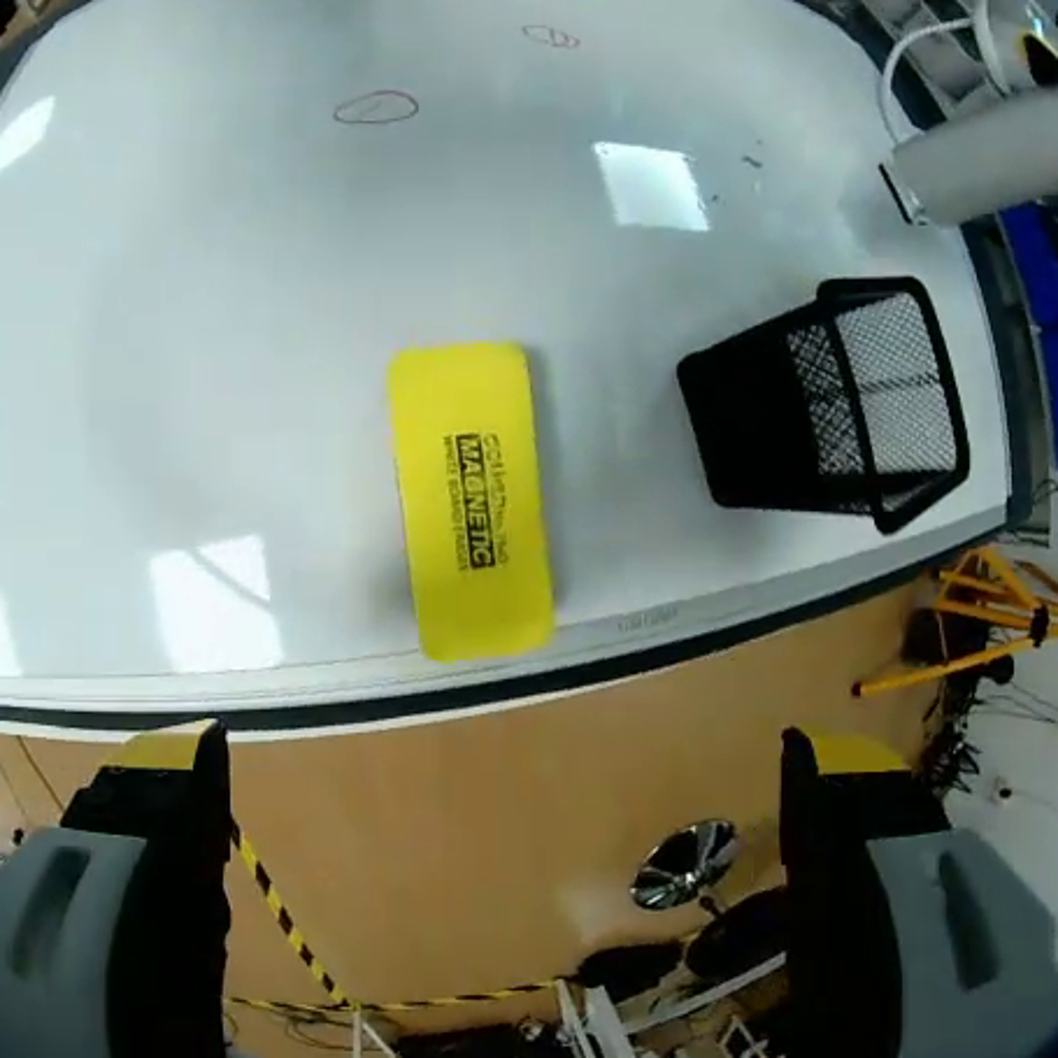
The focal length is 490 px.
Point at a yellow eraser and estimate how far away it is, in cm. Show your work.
Pixel: (459, 396)
Edge pixels: (455, 345), (487, 657)
Size in the image = sqrt((487 - 455)**2 + (657 - 345)**2) = 314 px
Actual size ~ 11.1 cm
Distance = focal length * actual size / size in the image = 490 * 11.1 / 314 = 17.3 cm
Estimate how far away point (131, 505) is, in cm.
16.5
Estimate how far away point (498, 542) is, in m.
0.17
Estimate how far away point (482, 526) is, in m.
0.17
